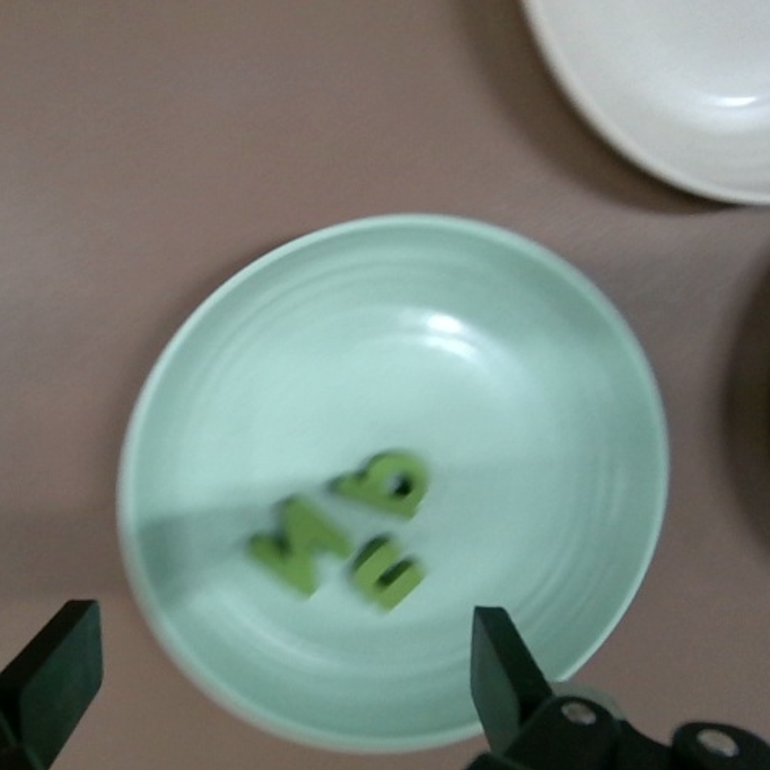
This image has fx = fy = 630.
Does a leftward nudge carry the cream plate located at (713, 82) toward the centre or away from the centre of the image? toward the centre
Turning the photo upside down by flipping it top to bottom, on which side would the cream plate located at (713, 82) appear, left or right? right
